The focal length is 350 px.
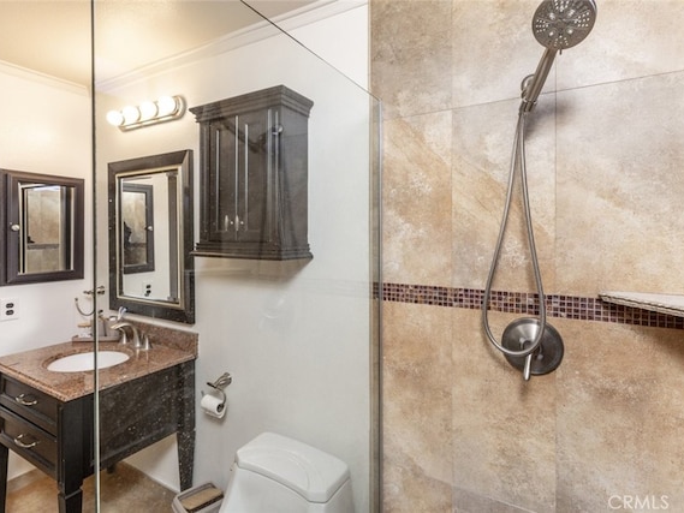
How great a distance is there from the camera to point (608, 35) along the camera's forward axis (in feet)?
3.21

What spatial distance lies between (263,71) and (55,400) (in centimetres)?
148

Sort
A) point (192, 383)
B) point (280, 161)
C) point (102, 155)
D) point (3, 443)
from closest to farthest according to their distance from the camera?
point (102, 155) < point (192, 383) < point (280, 161) < point (3, 443)

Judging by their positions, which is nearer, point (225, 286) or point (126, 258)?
point (126, 258)

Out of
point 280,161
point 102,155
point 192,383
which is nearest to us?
point 102,155

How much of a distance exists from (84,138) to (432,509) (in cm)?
291

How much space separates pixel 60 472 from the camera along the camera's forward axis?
1.37 meters

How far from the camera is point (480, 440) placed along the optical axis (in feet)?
3.82

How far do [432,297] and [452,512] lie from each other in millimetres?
763

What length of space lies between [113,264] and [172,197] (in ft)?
0.64

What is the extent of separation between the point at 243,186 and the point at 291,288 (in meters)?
0.34

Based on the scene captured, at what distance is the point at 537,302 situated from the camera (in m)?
1.08

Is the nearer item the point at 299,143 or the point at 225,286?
the point at 225,286

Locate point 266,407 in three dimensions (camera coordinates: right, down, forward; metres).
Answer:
(-0.22, 0.44, 1.02)

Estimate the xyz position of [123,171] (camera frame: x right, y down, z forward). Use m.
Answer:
(-0.45, -0.17, 0.73)

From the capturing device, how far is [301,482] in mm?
1060

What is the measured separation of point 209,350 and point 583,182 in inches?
45.7

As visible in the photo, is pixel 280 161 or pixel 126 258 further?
pixel 280 161

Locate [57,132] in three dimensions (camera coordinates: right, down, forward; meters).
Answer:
(-1.80, -0.78, 2.26)

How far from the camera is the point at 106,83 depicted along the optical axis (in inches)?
27.6

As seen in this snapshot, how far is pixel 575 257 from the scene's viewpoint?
40.5 inches

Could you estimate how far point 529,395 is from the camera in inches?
43.0

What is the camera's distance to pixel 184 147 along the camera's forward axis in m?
0.83
